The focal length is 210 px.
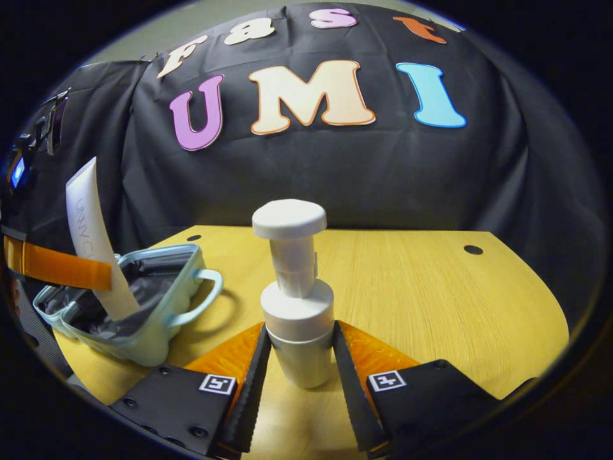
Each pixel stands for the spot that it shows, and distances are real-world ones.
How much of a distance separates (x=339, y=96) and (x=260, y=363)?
657 millimetres

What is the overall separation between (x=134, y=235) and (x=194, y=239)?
0.488 meters

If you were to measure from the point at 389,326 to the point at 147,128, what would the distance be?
115.1 cm

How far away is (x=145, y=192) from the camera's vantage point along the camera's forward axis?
2.440 feet

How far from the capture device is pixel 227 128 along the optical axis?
564mm

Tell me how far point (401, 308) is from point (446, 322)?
75 millimetres

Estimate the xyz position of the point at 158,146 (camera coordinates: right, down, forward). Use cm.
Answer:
(-62.3, -40.9, 64.1)

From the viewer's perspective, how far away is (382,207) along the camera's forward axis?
55.8 centimetres

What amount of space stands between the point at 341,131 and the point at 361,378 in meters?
0.583

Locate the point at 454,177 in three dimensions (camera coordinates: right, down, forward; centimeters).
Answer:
(42.6, -17.5, 46.5)

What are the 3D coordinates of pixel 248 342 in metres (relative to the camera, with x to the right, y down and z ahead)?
(-0.036, 0.079, 0.106)

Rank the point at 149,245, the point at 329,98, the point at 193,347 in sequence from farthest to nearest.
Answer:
the point at 149,245, the point at 329,98, the point at 193,347

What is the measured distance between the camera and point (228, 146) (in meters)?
0.586

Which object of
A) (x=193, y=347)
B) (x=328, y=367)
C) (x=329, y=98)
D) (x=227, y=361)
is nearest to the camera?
(x=227, y=361)

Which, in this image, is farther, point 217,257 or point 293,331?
point 217,257

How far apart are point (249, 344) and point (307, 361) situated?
0.044m

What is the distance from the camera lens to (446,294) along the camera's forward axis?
0.271 meters

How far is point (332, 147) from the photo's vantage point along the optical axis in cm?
52.5

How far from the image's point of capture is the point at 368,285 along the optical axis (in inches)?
13.13

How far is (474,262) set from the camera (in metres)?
0.341

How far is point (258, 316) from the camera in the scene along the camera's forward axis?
0.281m

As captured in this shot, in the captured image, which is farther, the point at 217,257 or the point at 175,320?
the point at 217,257
